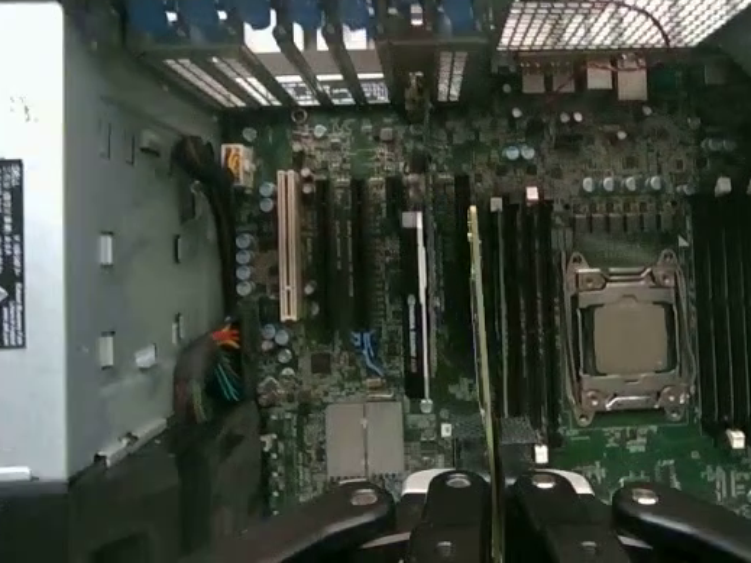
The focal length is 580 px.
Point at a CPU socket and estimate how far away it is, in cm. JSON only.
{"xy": [631, 361], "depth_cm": 33.7}
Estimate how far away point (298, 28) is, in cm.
23.2
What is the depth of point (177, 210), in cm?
28.1
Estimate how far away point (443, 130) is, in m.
0.35
